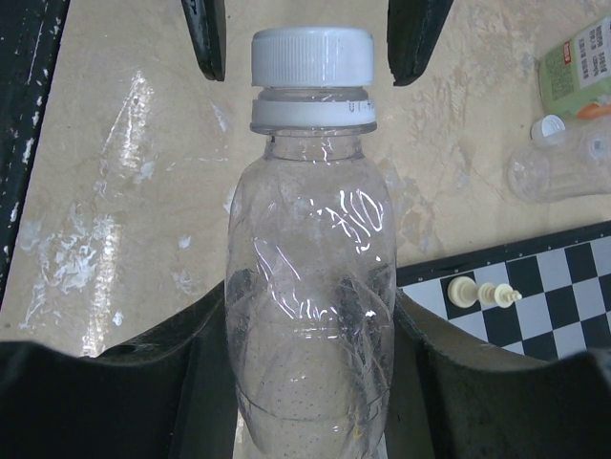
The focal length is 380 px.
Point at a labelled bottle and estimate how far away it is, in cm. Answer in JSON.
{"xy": [310, 282], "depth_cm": 8.7}
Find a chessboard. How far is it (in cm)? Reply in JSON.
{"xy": [560, 272], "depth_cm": 35.2}
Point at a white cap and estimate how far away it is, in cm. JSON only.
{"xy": [550, 124], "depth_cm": 37.7}
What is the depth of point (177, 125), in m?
0.286
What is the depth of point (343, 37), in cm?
8.0
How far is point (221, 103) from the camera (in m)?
0.297
